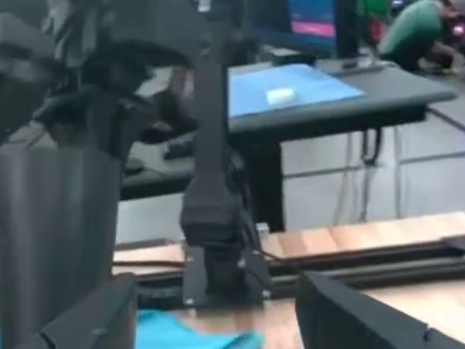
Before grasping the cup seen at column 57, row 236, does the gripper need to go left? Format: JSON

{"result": true}

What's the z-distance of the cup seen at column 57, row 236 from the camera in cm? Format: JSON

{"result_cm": 26.9}

